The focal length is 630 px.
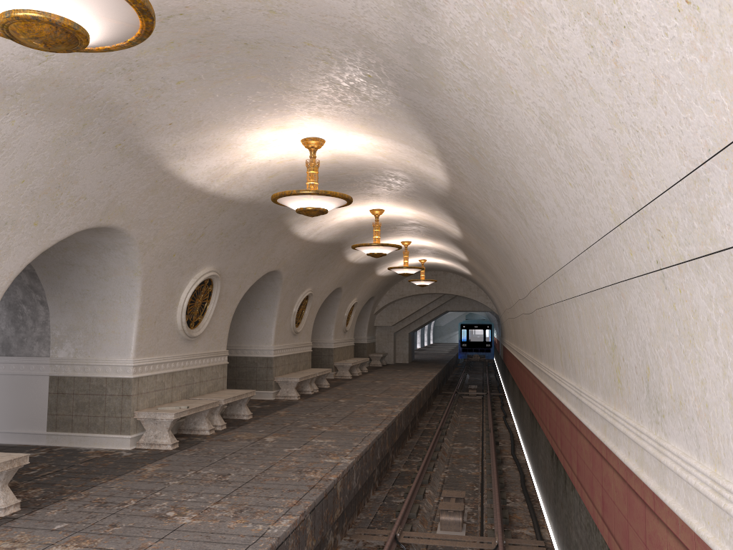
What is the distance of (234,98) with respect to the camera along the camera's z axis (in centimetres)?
634

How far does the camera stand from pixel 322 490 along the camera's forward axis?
6660mm

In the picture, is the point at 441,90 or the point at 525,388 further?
the point at 525,388

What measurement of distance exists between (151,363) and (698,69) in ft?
28.9

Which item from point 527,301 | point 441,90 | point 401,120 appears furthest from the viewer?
point 527,301

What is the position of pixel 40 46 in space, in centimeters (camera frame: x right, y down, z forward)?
(-157, -110, 305)

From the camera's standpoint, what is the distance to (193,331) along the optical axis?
34.3 feet

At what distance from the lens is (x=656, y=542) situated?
302 centimetres

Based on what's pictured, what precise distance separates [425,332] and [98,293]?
47488 mm

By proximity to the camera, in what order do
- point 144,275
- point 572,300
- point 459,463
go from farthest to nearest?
point 459,463 > point 144,275 > point 572,300

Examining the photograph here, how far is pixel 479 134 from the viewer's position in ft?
16.0

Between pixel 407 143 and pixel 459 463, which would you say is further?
pixel 459 463

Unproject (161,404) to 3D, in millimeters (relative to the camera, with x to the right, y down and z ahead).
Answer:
(-3091, 1947, 9568)

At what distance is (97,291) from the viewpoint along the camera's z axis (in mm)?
8803

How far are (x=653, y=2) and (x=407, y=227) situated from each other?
43.0ft

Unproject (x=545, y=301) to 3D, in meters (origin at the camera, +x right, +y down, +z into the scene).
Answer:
(1.97, 0.30, 7.00)

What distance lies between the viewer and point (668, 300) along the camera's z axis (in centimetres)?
248

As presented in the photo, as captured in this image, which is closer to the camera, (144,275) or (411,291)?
(144,275)

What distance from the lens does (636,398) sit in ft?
10.9

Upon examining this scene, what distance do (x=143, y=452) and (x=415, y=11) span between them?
7.10 meters

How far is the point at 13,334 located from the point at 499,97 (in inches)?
326

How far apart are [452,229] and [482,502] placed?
515 centimetres

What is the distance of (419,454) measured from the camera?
13603 millimetres
